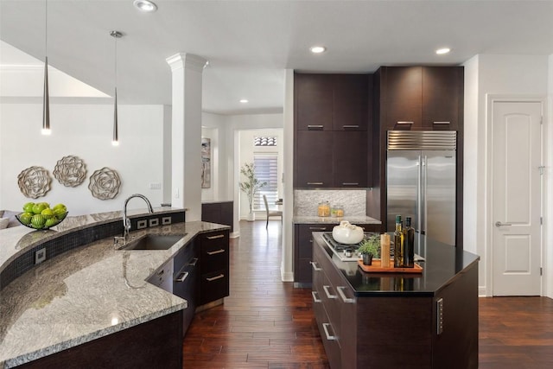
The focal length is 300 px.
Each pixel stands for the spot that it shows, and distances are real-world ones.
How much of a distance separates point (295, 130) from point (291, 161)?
43cm

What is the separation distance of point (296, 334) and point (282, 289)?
115cm

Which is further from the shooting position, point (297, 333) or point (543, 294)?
point (543, 294)

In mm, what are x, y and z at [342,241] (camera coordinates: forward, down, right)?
(2180, 410, 475)

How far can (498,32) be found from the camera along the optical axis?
3012 millimetres

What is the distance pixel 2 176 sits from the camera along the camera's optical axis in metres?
6.04

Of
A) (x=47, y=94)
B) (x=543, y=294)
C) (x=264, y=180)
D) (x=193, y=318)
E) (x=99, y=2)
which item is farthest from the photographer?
(x=264, y=180)

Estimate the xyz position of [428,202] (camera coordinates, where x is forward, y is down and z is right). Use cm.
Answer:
(384, 23, 192)

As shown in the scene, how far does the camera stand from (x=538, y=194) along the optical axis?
3.58 metres

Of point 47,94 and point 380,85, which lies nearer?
point 47,94

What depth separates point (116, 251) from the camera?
215cm

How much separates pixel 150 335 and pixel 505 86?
4.36 meters

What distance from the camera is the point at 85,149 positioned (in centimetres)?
619

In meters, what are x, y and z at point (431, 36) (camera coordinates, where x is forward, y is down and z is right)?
(3.10, -1.51, 1.58)

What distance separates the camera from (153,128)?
6.29 meters

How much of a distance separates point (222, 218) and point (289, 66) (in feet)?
13.0

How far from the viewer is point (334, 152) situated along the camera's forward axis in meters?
4.19

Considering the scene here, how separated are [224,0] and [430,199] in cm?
322

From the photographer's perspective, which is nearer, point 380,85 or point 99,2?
point 99,2

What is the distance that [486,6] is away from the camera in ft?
8.36

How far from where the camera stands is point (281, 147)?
10992mm

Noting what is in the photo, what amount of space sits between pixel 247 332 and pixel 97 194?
4.94 meters

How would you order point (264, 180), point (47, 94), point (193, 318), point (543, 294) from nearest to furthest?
point (47, 94), point (193, 318), point (543, 294), point (264, 180)
